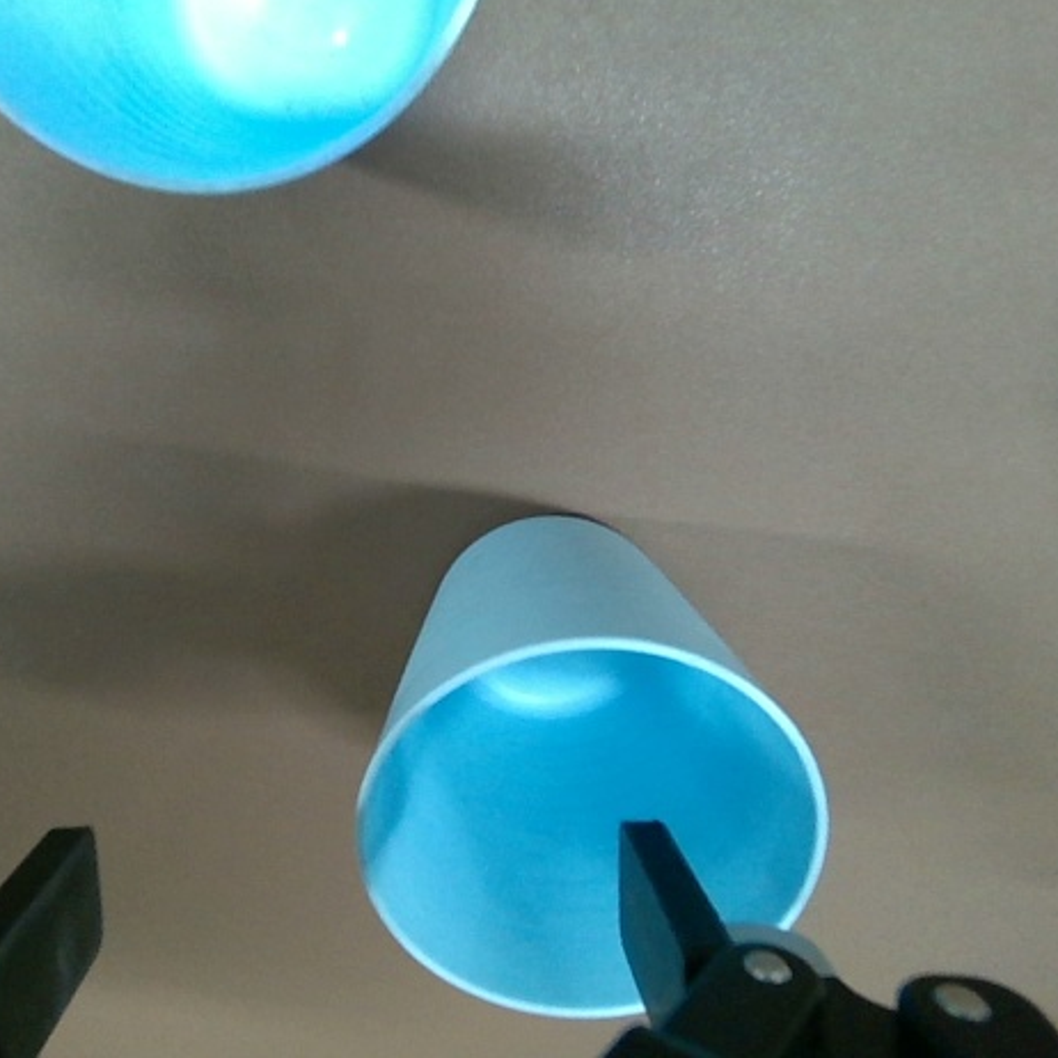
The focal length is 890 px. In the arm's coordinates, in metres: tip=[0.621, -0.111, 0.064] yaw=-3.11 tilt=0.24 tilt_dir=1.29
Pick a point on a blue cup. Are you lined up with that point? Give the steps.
Blue cup: pixel (569, 701)
Where the gripper would land: (361, 834)
Gap right in the image ≈ 0.045 m
Gap up in the image ≈ -0.011 m, after correcting for the viewing angle (in raw pixels, the point is above the landing spot)
Image right, in the arm's axes = (cos(yaw), sin(yaw)) = (cos(-3.11), sin(-3.11)) = (-1.000, -0.032)
Image up, in the arm's axes = (-sin(yaw), cos(yaw)) = (0.032, -1.000)
Move = gap right × image right + gap up × image up = 0.045 × (-1.000, -0.032) + (-0.011) × (0.032, -1.000) = (-0.045, 0.010) m
New position = tip + move = (0.621, -0.111) + (-0.045, 0.010) = (0.576, -0.101) m
Length of the move = √((-0.045)² + 0.010²) = 0.046 m
Lined up (within 0.02 m)? 0.046 ≥ 0.02, so no
